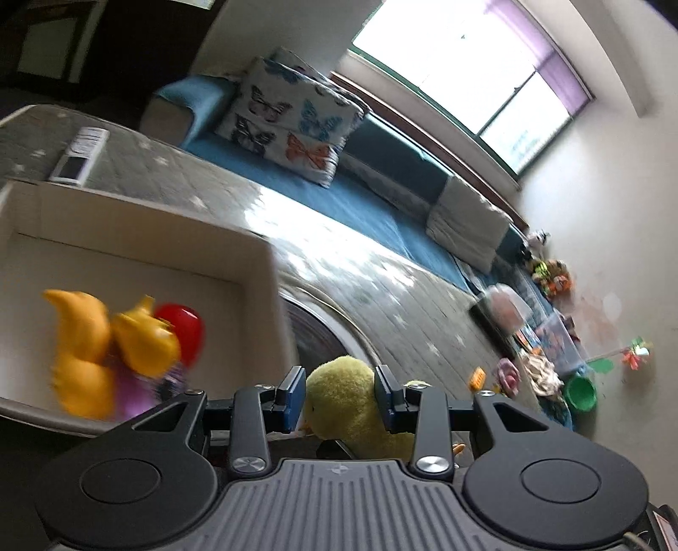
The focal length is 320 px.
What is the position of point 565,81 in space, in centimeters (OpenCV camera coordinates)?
(203.5, -196.0, 178.7)

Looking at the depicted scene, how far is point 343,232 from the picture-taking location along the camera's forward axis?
53.7cm

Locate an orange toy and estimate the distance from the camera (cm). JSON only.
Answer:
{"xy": [102, 349], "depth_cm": 16.4}

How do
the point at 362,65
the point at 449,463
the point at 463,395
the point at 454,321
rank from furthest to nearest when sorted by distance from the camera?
1. the point at 362,65
2. the point at 454,321
3. the point at 463,395
4. the point at 449,463

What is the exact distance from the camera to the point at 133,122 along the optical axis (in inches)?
51.41

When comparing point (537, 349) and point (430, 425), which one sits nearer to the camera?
point (430, 425)

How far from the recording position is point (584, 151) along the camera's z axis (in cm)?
191.7

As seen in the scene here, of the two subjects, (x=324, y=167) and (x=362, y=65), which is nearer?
(x=324, y=167)

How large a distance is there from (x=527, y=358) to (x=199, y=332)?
1649 mm

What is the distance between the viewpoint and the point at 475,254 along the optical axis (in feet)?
6.293

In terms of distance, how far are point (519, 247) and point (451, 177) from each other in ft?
2.750

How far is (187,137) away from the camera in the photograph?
0.930 metres

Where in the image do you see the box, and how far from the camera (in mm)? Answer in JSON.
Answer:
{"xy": [259, 271], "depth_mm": 290}

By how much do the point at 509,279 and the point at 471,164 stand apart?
973 millimetres

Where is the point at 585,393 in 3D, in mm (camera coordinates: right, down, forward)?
(1485, 593, 1422)

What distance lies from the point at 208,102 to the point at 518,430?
4.297 feet

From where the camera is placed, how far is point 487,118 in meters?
2.171

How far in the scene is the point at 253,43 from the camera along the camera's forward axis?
141.9 centimetres

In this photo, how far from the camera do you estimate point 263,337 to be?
0.824 feet

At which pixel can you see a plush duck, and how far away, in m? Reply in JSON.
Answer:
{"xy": [352, 403], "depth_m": 0.135}
